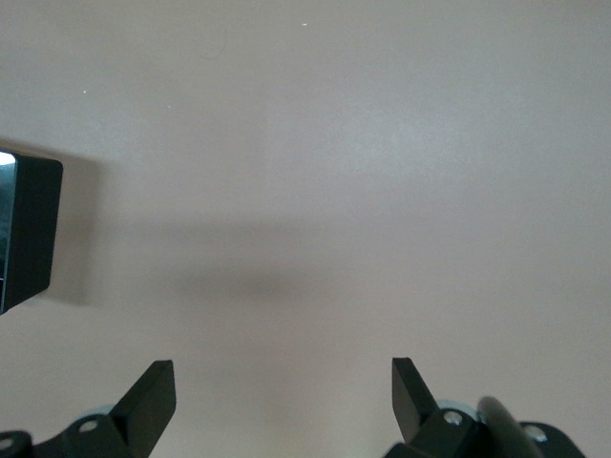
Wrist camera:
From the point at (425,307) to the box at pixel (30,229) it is 0.620m.
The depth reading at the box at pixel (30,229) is 0.542m.
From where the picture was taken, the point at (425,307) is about 0.603m away.
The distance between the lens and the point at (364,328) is 0.614m.
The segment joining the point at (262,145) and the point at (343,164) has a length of 0.131m.
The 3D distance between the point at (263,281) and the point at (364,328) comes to 0.185m.
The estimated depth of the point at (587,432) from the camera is 0.619m.
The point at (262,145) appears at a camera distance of 0.580m.
